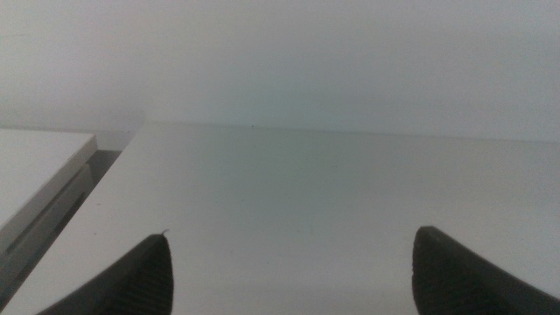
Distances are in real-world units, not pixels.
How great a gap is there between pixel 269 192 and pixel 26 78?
0.435 meters

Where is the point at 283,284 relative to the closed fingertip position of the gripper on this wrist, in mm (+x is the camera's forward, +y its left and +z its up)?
(228, 4, -81)

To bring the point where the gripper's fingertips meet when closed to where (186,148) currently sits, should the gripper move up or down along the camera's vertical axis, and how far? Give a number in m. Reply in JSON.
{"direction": "up", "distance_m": 0.045}

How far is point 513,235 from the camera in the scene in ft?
1.396

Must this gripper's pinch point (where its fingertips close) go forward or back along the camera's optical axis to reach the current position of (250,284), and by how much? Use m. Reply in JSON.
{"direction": "forward", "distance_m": 0.226}

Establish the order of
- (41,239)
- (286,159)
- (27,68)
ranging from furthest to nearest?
1. (27,68)
2. (286,159)
3. (41,239)

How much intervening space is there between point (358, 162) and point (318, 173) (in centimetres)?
7.3

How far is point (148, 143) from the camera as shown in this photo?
0.576m

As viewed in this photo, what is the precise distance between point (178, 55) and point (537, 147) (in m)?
0.582

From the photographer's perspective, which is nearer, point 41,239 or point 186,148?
point 41,239

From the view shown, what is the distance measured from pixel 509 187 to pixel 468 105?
170mm

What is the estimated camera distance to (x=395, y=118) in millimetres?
646

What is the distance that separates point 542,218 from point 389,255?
0.211 metres

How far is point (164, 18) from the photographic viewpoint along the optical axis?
571mm

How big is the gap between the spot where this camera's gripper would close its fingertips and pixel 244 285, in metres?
0.242

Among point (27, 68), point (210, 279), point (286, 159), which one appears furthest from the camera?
point (27, 68)

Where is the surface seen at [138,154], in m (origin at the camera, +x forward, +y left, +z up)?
(0.546, 0.200, 0.007)

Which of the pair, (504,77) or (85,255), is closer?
(85,255)

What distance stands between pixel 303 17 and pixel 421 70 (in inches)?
7.82

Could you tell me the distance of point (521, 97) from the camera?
0.629m

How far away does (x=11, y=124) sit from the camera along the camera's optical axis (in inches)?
25.56

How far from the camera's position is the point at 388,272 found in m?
0.366

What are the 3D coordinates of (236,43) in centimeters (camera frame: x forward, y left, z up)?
(58.8, 7.1, 17.2)

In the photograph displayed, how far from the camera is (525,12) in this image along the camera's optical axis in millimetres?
566

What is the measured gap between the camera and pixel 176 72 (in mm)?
608

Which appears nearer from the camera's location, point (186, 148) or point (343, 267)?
point (343, 267)

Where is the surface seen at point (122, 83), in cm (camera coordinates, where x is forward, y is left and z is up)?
(61.8, 25.1, 11.8)
